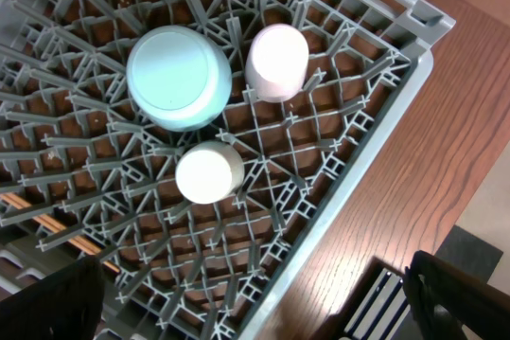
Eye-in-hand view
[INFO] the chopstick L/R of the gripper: left
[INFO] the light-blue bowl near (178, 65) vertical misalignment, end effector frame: up 0.035 m
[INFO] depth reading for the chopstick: 0.413 m
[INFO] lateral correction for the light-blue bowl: left
